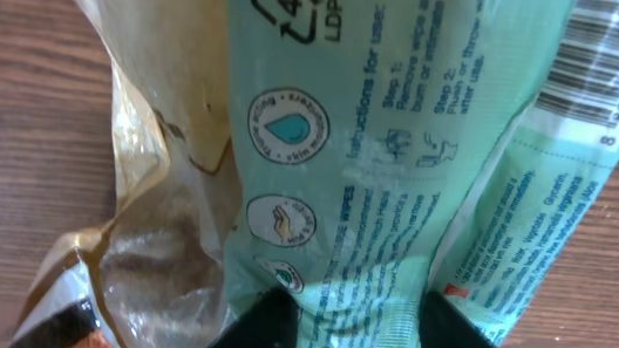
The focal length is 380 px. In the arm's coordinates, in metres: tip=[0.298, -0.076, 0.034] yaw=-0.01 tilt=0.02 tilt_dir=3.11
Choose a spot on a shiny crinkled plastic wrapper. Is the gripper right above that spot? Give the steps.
Shiny crinkled plastic wrapper: pixel (124, 313)
Spot straight below the gripper: (350, 309)
Error right in the image ≈ -0.072 m
Error up in the image ≈ -0.021 m
Image right, in the arm's axes = (cos(yaw), sin(yaw)) = (cos(-0.01), sin(-0.01)) = (1.000, -0.010)
Image up, in the arm's axes = (-sin(yaw), cos(yaw)) = (0.010, 1.000)
Move = error right × image right + error up × image up = -0.072 × (1.000, -0.010) + (-0.021) × (0.010, 1.000) = (-0.072, -0.020) m
New position = tip + move = (0.298, -0.076) + (-0.072, -0.020) = (0.226, -0.096) m
Length of the move = √((-0.072)² + (-0.020)²) = 0.075 m
Lined up (within 0.02 m)? 0.075 ≥ 0.02, so no
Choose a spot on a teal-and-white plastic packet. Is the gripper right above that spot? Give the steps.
Teal-and-white plastic packet: pixel (427, 159)
Spot straight below the gripper: (350, 309)
Error right in the image ≈ 0.015 m
Error up in the image ≈ 0.043 m
Image right, in the arm's axes = (cos(yaw), sin(yaw)) = (cos(-0.01), sin(-0.01)) = (1.000, -0.010)
Image up, in the arm's axes = (-sin(yaw), cos(yaw)) = (0.010, 1.000)
Move = error right × image right + error up × image up = 0.015 × (1.000, -0.010) + 0.043 × (0.010, 1.000) = (0.015, 0.043) m
New position = tip + move = (0.298, -0.076) + (0.015, 0.043) = (0.313, -0.033) m
Length of the move = √(0.015² + 0.043²) = 0.046 m
Lined up (within 0.02 m)? 0.046 ≥ 0.02, so no
